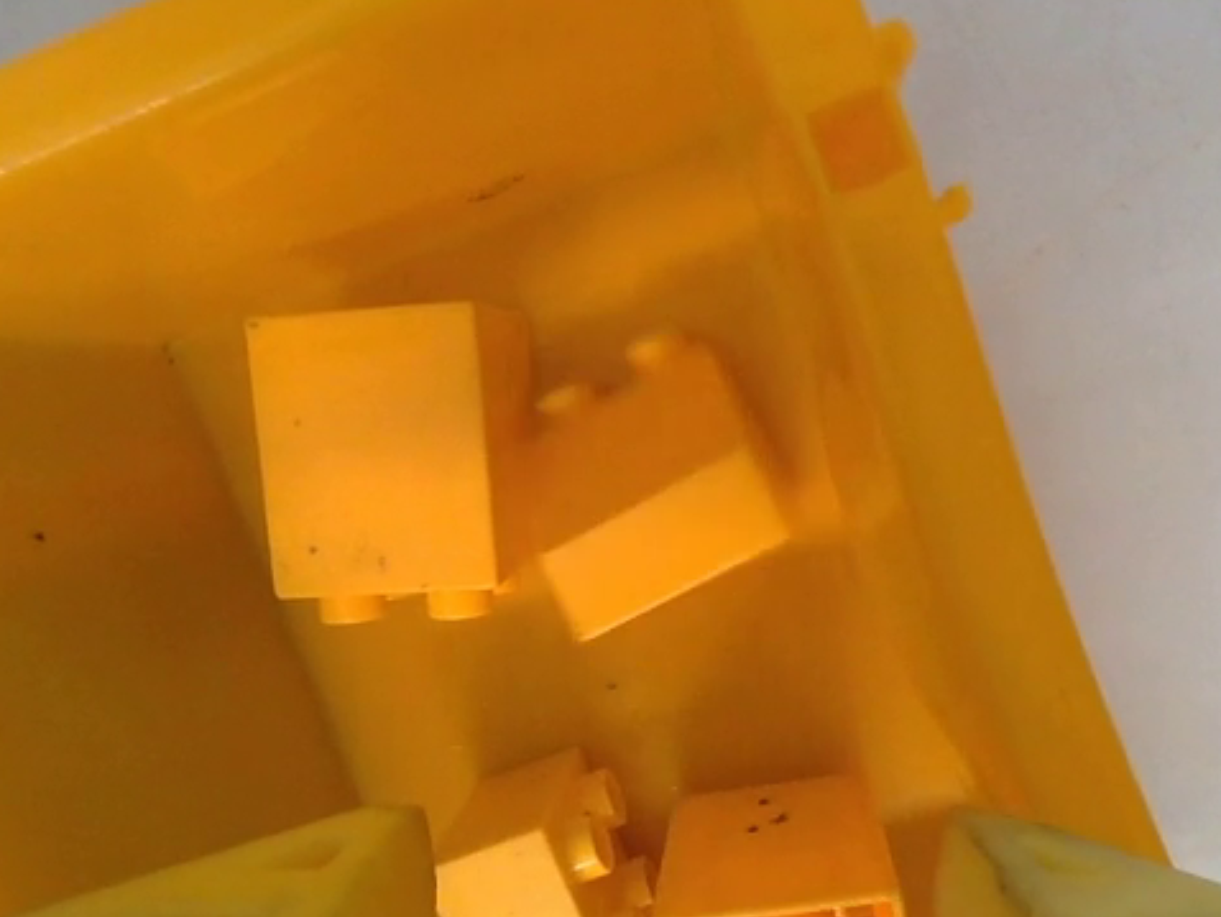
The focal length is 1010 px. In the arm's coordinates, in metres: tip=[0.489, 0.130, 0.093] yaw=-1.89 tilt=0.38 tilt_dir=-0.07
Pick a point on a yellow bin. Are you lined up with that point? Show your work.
Yellow bin: pixel (88, 650)
Spot straight below the gripper: (725, 661)
Gap right in the image ≈ -0.078 m
Gap up in the image ≈ 0.011 m
Image right, in the arm's axes = (cos(yaw), sin(yaw)) = (cos(-1.89), sin(-1.89)) = (-0.314, -0.949)
Image up, in the arm's axes = (-sin(yaw), cos(yaw)) = (0.949, -0.314)
Move = gap right × image right + gap up × image up = -0.078 × (-0.314, -0.949) + 0.011 × (0.949, -0.314) = (0.035, 0.071) m
Target = tip + move = (0.489, 0.130) + (0.035, 0.071) = (0.524, 0.201) m
Distance to move = √(0.035² + 0.071²) = 0.079 m
Lined up (within 0.02 m)? 0.079 ≥ 0.02, so no
